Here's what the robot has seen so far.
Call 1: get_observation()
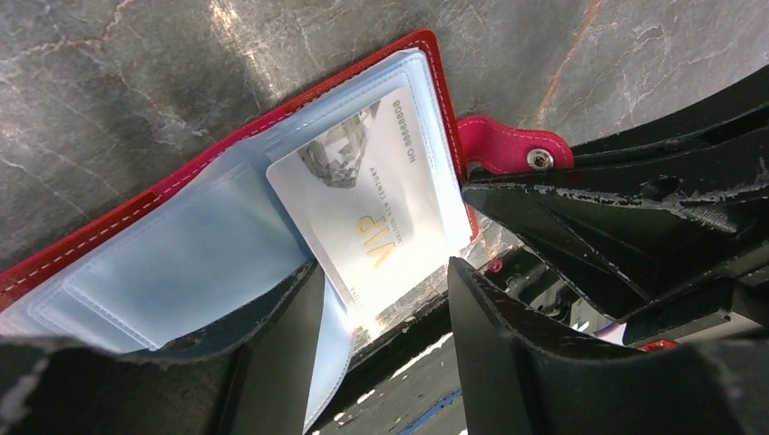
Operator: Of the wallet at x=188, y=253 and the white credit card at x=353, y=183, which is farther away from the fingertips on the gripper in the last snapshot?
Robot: wallet
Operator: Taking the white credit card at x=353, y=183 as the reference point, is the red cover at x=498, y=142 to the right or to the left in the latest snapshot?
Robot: right
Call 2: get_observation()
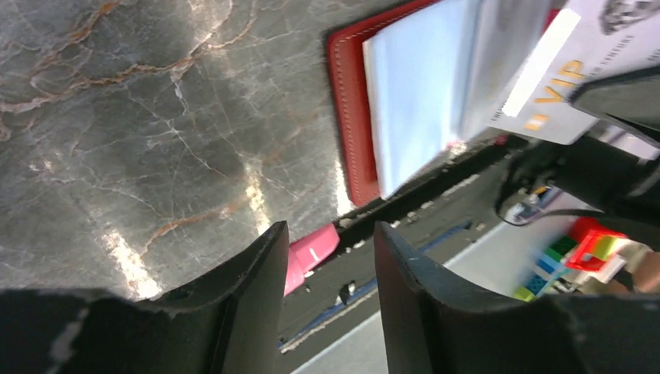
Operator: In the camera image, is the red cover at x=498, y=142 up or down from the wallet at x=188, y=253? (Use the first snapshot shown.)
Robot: up
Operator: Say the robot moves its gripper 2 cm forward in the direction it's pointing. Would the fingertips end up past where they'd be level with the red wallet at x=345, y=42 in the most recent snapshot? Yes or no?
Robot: no
